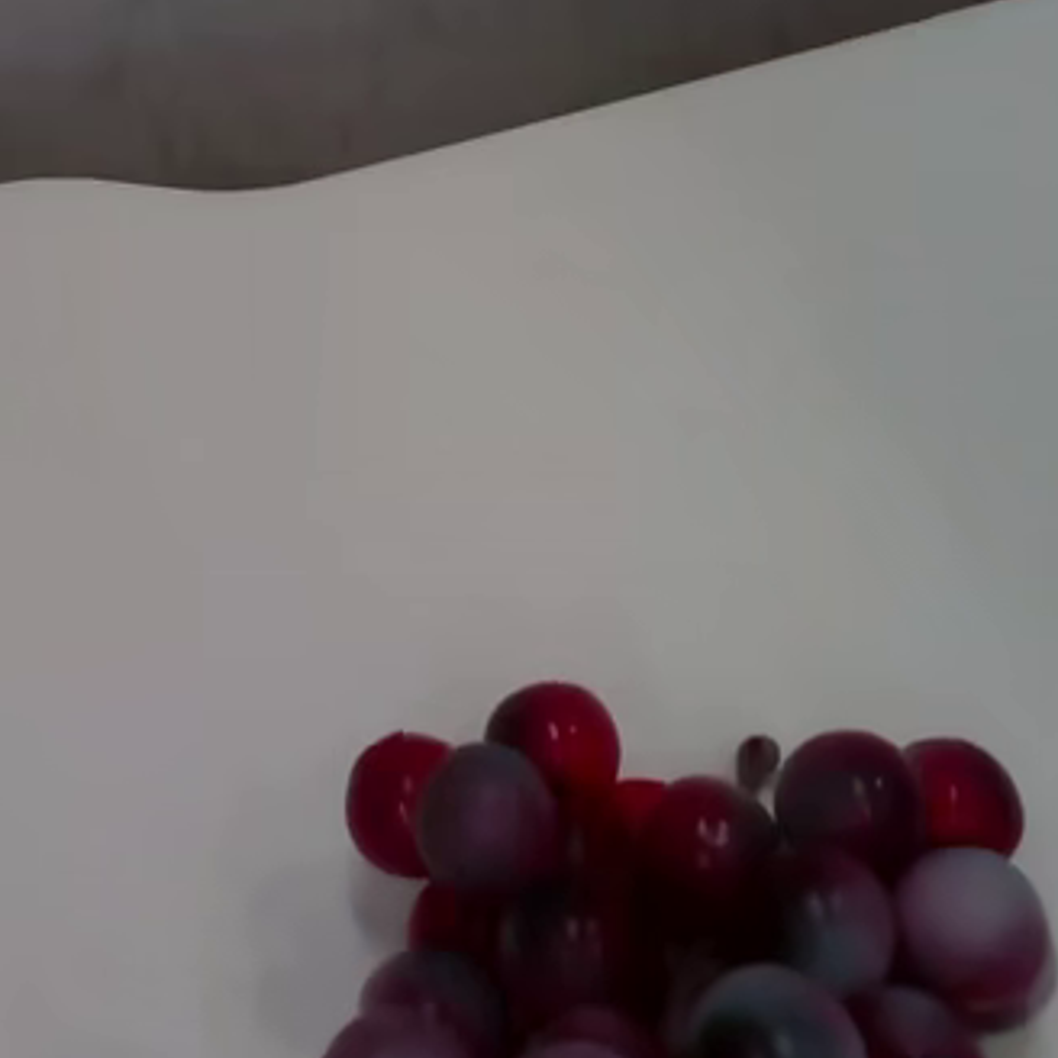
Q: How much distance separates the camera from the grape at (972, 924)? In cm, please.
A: About 23.6 cm.
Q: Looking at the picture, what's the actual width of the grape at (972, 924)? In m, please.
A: About 0.017 m.
